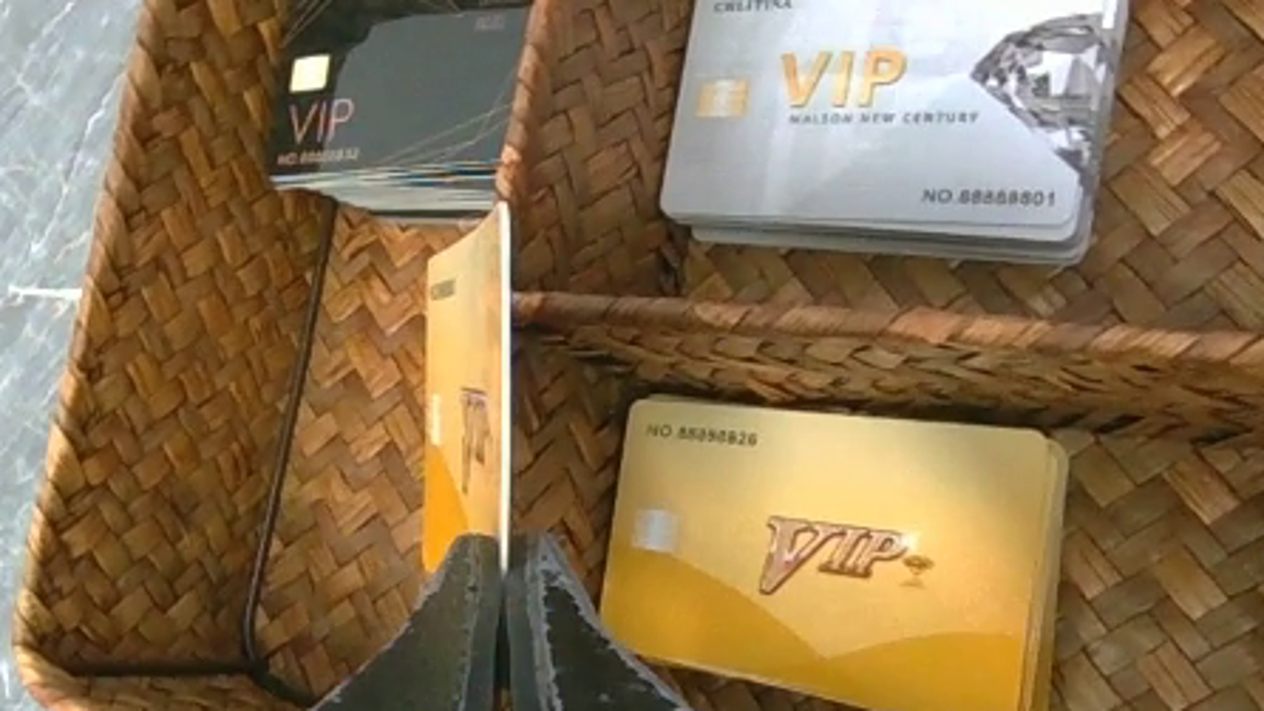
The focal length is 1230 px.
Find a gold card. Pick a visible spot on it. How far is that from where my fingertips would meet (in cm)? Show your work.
Where the fingertips would meet: pixel (508, 559), depth: about 14.9 cm
Gold card: pixel (828, 539), depth: about 23.8 cm
Forward = object depth - fingertip depth = 23.8 - 14.9 = 8.9 cm
Right of the fingertips: about 6.2 cm
Down from the fingertips: about 0.6 cm
Distance = sqrt(forward^2 + right^2 + down^2) = sqrt(8.9^2 + 6.2^2 + 0.6^2) = 10.9 cm
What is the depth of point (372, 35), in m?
0.294
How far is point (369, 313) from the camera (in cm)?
33.2
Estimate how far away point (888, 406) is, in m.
0.239
